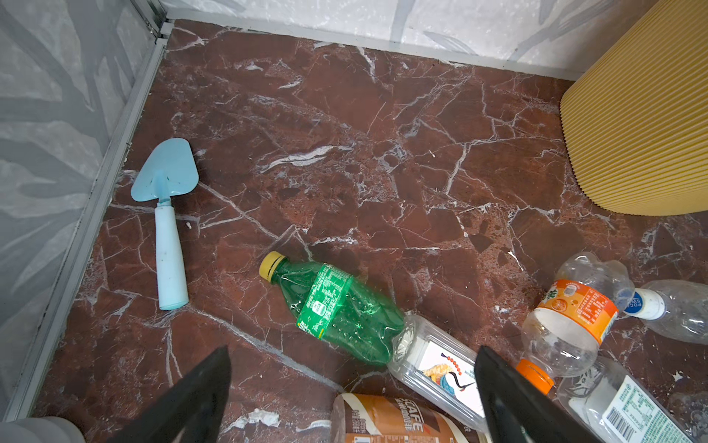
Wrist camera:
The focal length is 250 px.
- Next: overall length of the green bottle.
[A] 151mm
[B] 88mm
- [A] 151mm
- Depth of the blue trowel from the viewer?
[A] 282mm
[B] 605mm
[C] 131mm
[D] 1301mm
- [A] 282mm
